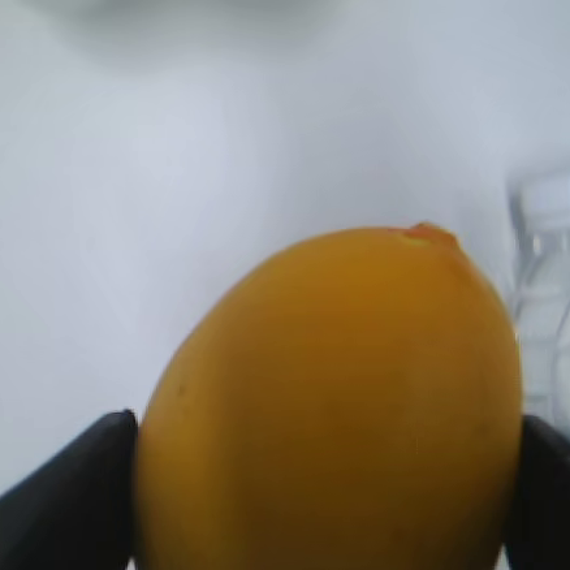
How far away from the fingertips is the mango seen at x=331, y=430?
About 4 cm
